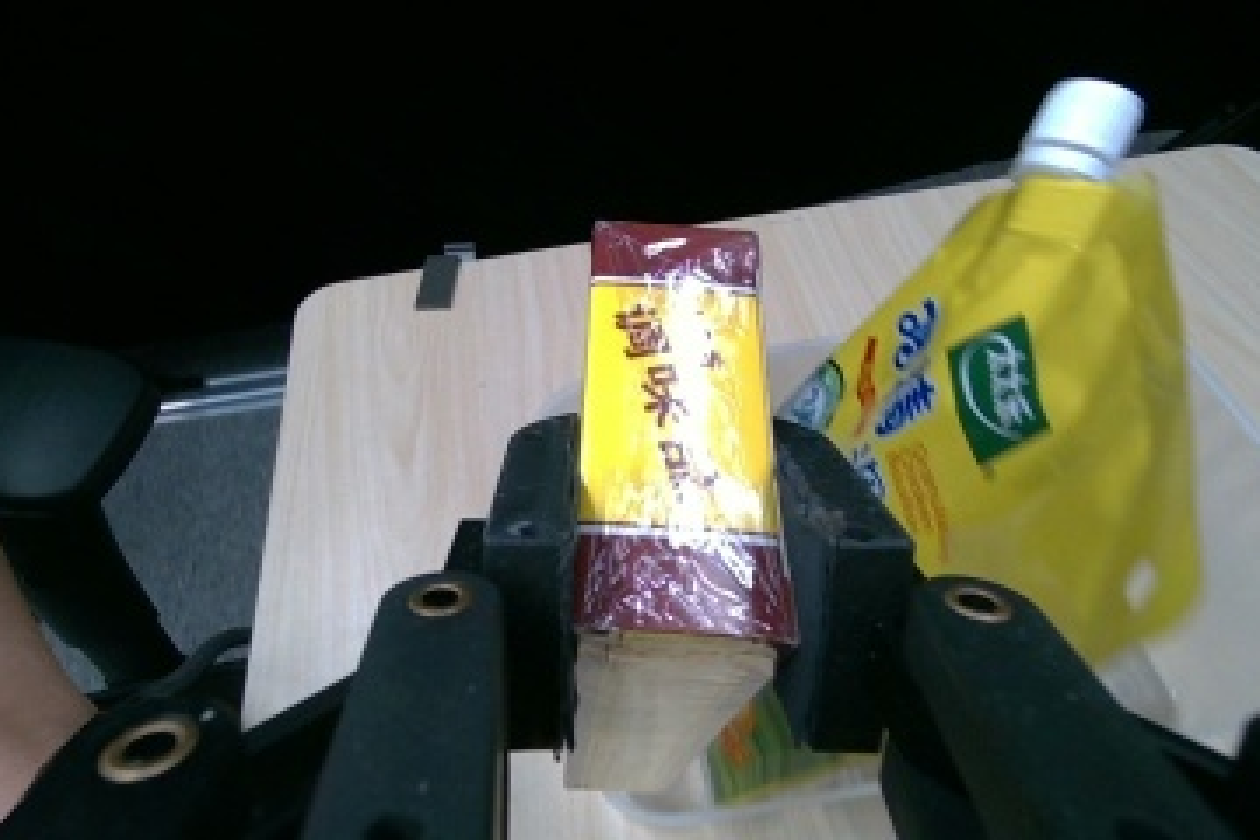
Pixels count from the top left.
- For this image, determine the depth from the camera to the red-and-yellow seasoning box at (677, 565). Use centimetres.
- 8.2 centimetres
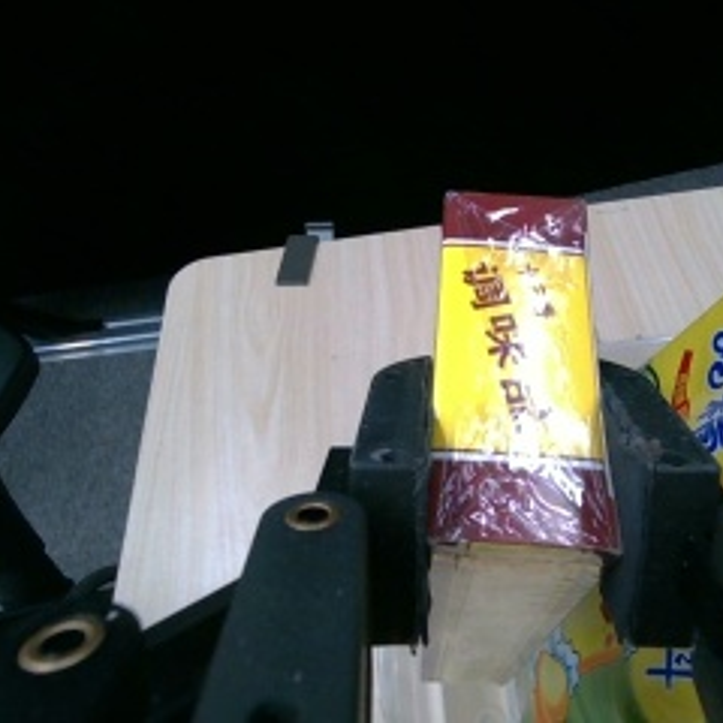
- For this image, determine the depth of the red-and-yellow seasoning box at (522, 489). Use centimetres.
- 8.1 centimetres
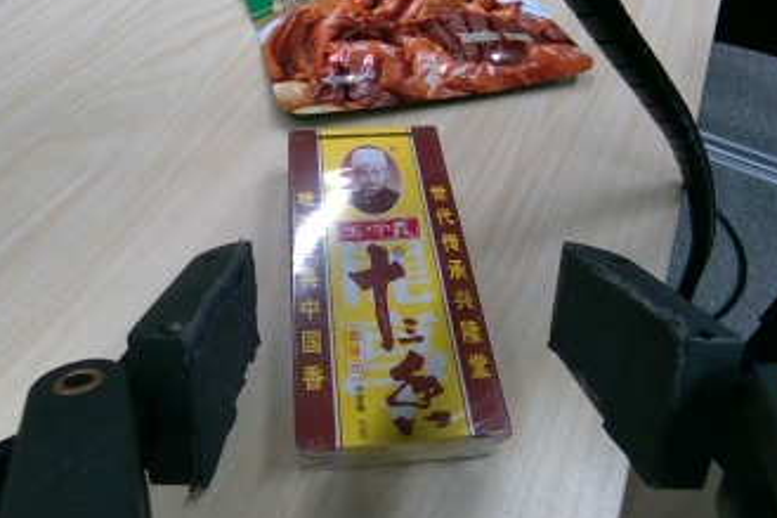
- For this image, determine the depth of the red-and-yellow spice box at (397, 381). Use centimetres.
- 14.3 centimetres
